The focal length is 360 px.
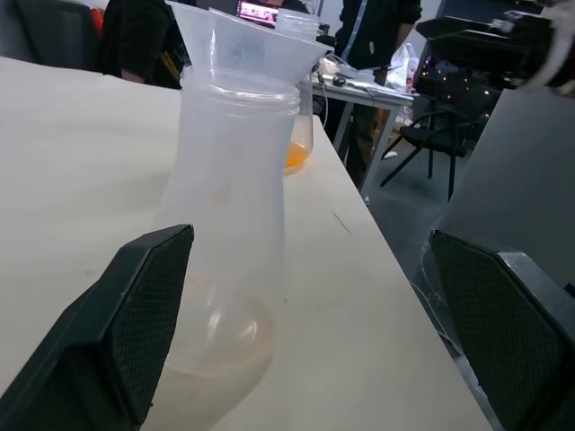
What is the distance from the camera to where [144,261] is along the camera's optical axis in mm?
71

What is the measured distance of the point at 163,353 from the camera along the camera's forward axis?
7.8 centimetres

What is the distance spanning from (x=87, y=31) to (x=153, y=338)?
1.249 m

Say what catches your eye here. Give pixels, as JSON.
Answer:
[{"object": "funnel", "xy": [245, 44]}]

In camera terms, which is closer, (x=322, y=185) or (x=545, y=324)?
(x=545, y=324)

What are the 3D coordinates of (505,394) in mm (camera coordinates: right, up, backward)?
(43, -35, -69)

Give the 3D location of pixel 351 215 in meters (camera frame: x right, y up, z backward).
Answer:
(0.063, 0.001, -0.350)

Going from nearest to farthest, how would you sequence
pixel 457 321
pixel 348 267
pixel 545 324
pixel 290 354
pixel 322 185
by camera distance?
pixel 545 324 < pixel 457 321 < pixel 290 354 < pixel 348 267 < pixel 322 185

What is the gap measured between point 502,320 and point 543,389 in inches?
0.52

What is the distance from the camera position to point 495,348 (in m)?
0.072

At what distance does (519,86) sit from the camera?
0.860 ft

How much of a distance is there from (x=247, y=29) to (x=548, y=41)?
247 millimetres

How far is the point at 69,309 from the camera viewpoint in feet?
0.205

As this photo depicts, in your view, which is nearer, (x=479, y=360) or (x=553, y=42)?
(x=479, y=360)

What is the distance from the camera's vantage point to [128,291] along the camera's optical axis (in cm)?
6.4

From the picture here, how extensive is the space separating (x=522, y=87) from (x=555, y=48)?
0.030m

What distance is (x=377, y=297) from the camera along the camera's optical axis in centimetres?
24.3

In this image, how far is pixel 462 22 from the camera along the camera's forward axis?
9.38 inches
